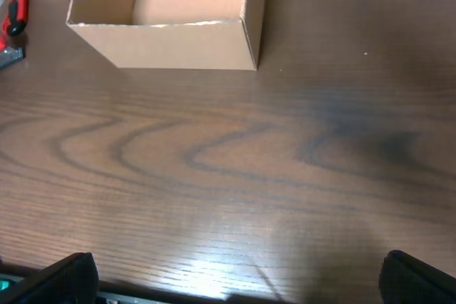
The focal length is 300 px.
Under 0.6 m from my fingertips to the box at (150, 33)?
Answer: Yes.
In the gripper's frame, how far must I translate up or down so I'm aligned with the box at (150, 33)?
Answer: Up by 0.067 m.
